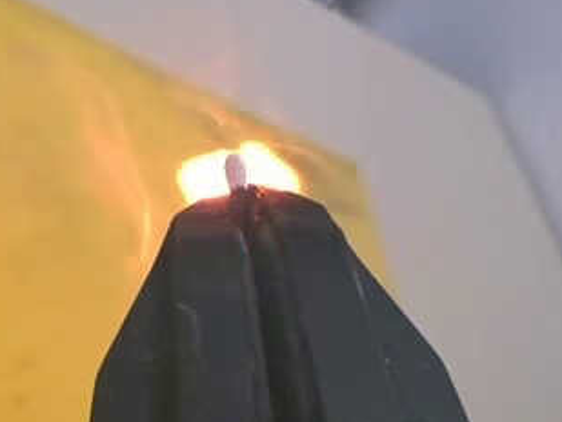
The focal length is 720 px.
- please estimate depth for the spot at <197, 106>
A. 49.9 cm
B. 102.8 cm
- A
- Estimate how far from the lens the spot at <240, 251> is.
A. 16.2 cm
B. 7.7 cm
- B
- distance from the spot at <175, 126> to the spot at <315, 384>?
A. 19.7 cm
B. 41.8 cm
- B
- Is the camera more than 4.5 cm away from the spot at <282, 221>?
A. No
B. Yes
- B
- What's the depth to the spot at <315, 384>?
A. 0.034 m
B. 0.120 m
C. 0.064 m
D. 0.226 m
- C
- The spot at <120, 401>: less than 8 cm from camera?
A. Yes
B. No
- A
